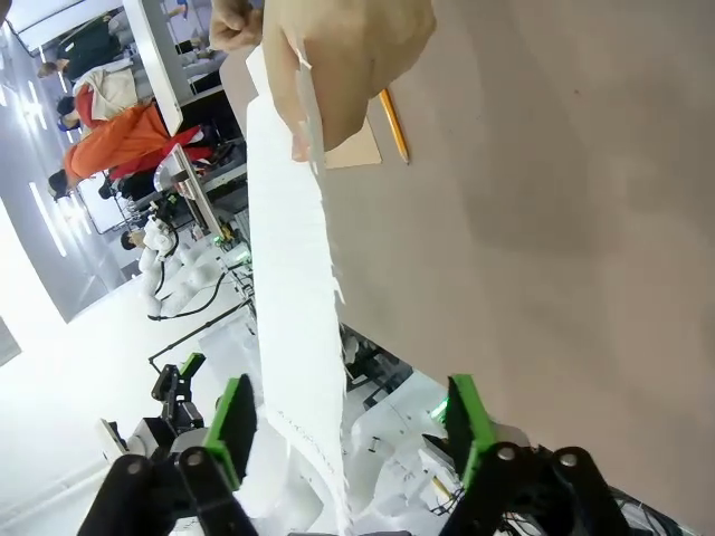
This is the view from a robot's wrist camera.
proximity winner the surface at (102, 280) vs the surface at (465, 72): surface at (465, 72)
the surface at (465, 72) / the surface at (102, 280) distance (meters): 5.28
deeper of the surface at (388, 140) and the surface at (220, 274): surface at (220, 274)
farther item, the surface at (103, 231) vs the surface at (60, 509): surface at (103, 231)
